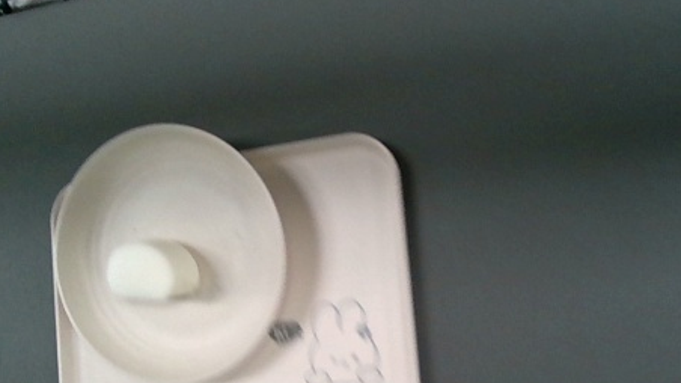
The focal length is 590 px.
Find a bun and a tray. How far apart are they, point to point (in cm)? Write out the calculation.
Bun: pixel (155, 272), depth ≈ 42.7 cm
Tray: pixel (366, 226), depth ≈ 43.8 cm
Gap across the image ≈ 15.8 cm
Depth gap = 43.8 - 42.7 = 1.1 cm
Total distance = √(gap across the image² + depth gap²) = √(15.8² + 1.1²) = 15.8 cm
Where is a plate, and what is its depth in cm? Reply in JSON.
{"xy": [237, 216], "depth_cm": 46.4}
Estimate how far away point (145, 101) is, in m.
0.487
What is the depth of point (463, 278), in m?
0.422
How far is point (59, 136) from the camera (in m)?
0.505
